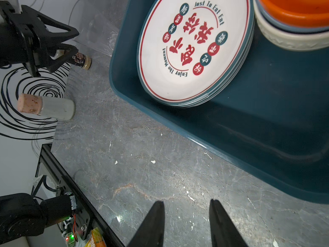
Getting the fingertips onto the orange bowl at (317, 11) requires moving 91 millimeters to the right, 109 millimeters up and 57 millimeters forward.
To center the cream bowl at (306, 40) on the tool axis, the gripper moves 109 millimeters to the right and 95 millimeters up.
